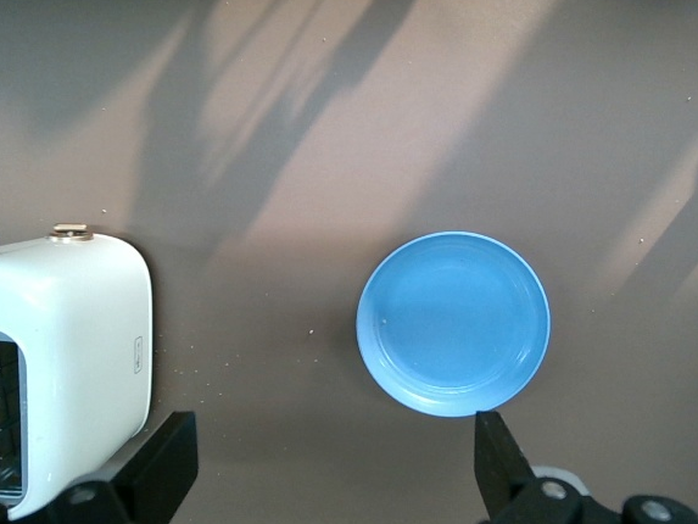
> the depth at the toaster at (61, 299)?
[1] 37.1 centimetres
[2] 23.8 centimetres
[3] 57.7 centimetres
[1] 37.1 centimetres
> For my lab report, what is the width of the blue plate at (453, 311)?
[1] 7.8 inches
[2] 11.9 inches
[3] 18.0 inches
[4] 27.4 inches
[1] 7.8 inches
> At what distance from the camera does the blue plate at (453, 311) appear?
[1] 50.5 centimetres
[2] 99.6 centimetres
[1] 50.5 centimetres
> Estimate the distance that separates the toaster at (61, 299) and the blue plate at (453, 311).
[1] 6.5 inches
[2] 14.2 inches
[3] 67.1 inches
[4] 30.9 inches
[2] 14.2 inches
